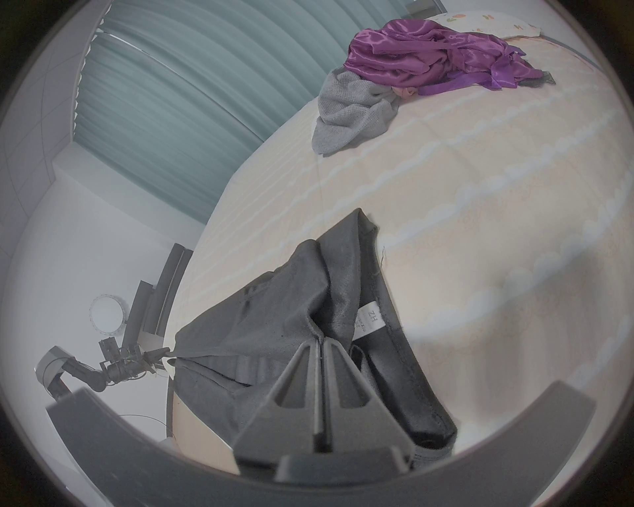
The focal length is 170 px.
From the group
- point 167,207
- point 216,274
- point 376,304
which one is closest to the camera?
point 376,304

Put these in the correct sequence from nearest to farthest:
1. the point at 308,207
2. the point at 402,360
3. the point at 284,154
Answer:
the point at 402,360 → the point at 308,207 → the point at 284,154

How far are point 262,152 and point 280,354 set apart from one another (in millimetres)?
1026

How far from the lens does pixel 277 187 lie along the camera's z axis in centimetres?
37.9

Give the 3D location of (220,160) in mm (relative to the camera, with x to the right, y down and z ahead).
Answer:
(-979, -944, 1473)

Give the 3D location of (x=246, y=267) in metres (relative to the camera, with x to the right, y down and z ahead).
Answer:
(-0.129, 0.025, 0.299)

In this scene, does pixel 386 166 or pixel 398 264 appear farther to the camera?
pixel 386 166

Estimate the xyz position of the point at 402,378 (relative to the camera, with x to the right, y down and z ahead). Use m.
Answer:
(0.053, 0.077, 0.085)

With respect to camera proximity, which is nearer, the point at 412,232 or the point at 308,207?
the point at 412,232

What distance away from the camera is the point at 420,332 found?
0.316 feet

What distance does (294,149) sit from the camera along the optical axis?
1.484 feet

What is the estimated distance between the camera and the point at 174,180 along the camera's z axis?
158.9 cm

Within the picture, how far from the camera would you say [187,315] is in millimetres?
464

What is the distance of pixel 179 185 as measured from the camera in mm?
1648

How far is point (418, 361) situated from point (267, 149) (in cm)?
97.1

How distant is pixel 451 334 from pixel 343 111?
0.995 ft

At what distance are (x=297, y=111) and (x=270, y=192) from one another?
1.242m

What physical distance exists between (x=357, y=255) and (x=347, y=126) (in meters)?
0.238

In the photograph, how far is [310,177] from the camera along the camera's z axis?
0.292 meters

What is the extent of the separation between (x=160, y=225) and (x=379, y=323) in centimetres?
269.0

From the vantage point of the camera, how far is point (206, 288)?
422mm

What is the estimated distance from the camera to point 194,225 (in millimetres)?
2154

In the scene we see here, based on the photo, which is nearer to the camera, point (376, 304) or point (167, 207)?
point (376, 304)
